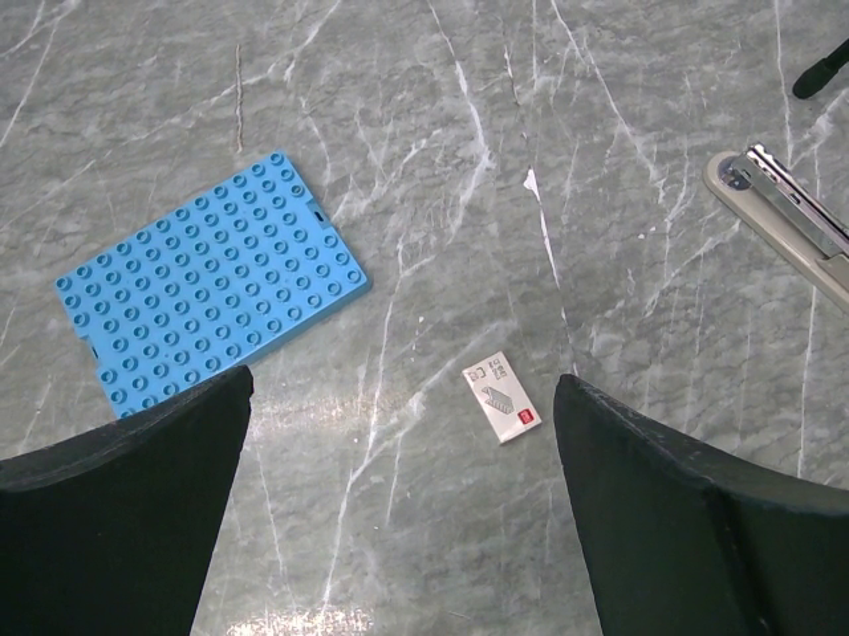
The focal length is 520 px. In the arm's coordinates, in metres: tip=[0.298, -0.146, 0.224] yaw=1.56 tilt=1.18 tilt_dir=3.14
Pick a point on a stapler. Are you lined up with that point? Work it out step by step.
Stapler: pixel (750, 182)
Going straight down, the gripper lands at: (417, 439)
Gap right in the picture ≈ 0.236 m
Gap up in the picture ≈ 0.181 m
Picture right, in the arm's axes = (cos(yaw), sin(yaw)) = (cos(1.56), sin(1.56)) = (0.011, 1.000)
Picture up, in the arm's axes = (-sin(yaw), cos(yaw)) = (-1.000, 0.011)
Move = gap right × picture right + gap up × picture up = 0.236 × (0.011, 1.000) + 0.181 × (-1.000, 0.011) = (-0.178, 0.238) m
Goal = tip + move = (0.298, -0.146) + (-0.178, 0.238) = (0.120, 0.092) m
Length of the move = √((-0.178)² + 0.238²) = 0.297 m
Lined up (within 0.02 m)? 0.297 ≥ 0.02, so no
